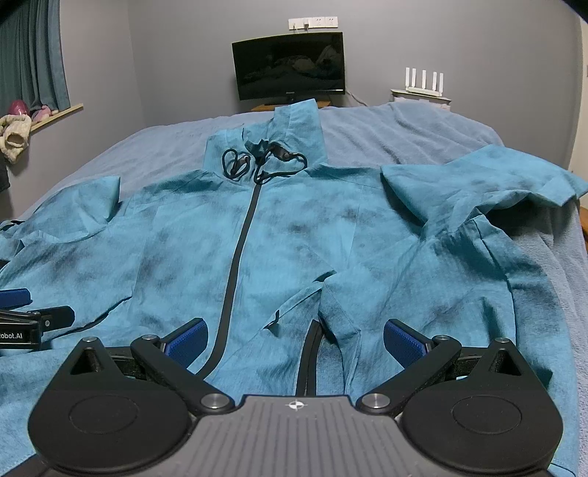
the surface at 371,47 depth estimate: 1.423 m
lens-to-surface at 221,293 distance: 0.341 m
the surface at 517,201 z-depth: 0.199 m
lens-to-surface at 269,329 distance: 0.250 m
